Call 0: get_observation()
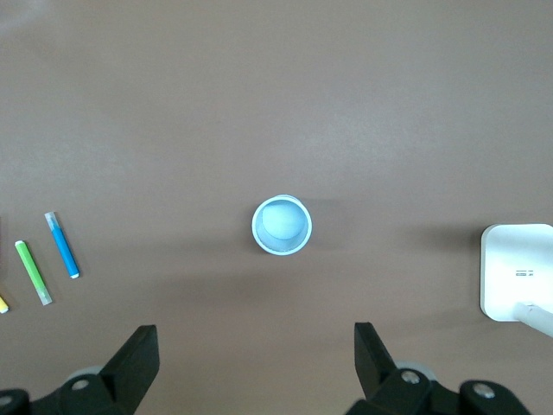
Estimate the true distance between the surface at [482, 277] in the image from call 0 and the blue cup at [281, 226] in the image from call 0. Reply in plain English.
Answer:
Straight line: 0.363 metres.
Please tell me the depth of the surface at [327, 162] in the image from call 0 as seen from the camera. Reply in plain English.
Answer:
The camera is 0.585 metres from the surface at [327, 162] in the image from call 0.
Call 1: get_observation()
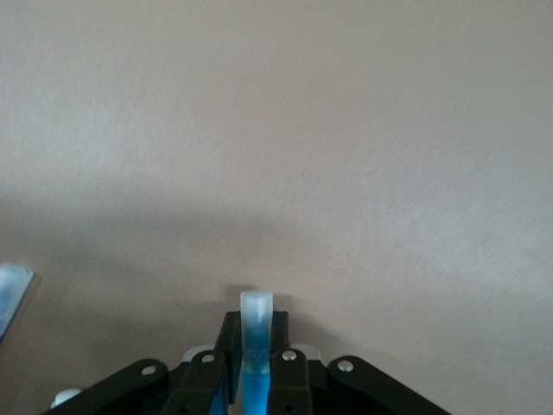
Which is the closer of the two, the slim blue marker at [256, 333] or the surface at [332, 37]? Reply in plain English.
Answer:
The slim blue marker at [256, 333] is closer.
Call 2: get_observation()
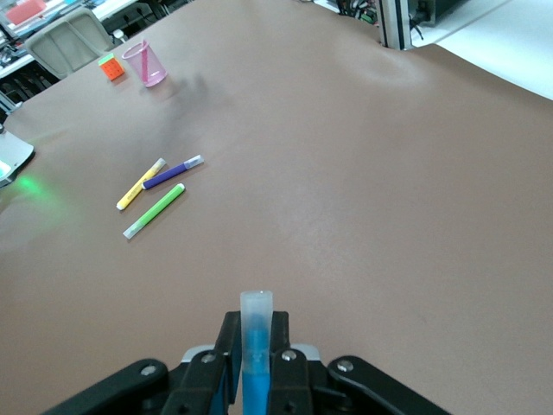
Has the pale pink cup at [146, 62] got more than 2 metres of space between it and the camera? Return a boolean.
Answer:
false
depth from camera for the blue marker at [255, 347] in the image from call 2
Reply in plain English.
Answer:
The depth is 0.142 metres.
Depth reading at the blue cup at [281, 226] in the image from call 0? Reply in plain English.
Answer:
0.584 metres or so.
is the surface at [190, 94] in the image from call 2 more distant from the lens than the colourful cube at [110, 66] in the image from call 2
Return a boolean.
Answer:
false
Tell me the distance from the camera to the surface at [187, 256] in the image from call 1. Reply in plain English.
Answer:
0.174 metres, roughly.
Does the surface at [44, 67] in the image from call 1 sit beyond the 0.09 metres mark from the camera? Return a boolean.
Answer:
true
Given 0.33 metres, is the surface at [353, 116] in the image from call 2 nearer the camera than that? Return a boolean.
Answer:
false
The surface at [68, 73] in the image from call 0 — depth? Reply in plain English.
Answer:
That's 0.602 metres.
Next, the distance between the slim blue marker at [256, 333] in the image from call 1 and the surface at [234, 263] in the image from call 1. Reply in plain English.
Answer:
Close to 0.041 metres.
